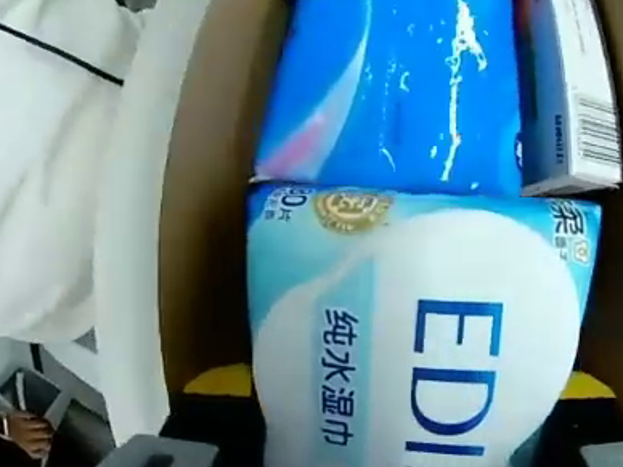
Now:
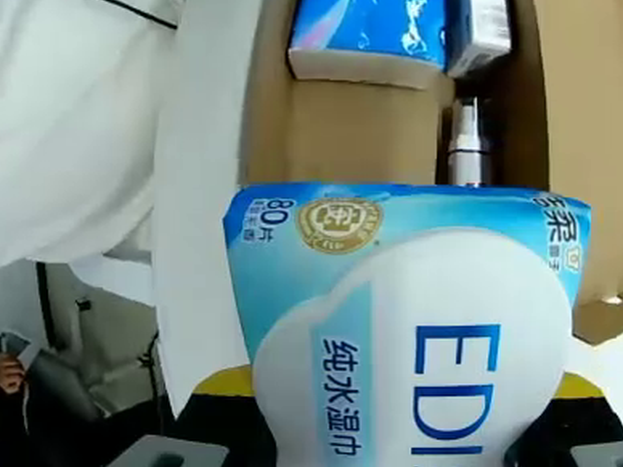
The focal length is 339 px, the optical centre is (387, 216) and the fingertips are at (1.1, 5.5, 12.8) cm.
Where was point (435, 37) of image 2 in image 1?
[510, 156]
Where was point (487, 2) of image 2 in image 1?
[588, 92]
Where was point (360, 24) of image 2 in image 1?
[379, 129]
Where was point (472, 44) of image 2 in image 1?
[569, 174]
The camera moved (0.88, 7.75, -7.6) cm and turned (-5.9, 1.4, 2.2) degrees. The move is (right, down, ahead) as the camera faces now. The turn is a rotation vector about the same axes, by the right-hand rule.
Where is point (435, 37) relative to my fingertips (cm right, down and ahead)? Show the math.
Match in image 1: (510, 156)
Lens distortion: too large to triangulate
Estimated depth ~ 19.0 cm
Right of the camera ~ 3.0 cm
Down from the camera ~ -11.2 cm
From the fingertips = (right, down, depth) - fingertips = (3.0, -11.2, 19.0) - (1.1, 5.5, 12.8) = (1.9, -16.7, 6.2) cm
Between the fingers? no
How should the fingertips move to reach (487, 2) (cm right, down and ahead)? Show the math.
Match in image 1: (588, 92)
Lens distortion: large, but it has little effect on this depth
Corrected for the turn = (588, 92) rotated by (5.9, -1.4, -2.2) degrees = (580, 45)
Disparity in x = 580 - 487 = 93 px
Pixels from centre = 580 - 387 = 193 px
Depth = (focal length * move right - pixels from centre * move ahead) / disparity = (339 * 0.88 - 193 * (-7.6)) / 93 = (298.32 - (-1466.8)) / 93 = 1765.12 / 93 = 19.0 cm
Right of the camera ~ 6.8 cm
Down from the camera ~ -14.6 cm
From the fingertips = (right, down, depth) - fingertips = (6.8, -14.6, 19.0) - (1.1, 5.5, 12.8) = (5.7, -20.1, 6.2) cm
Between the fingers? no
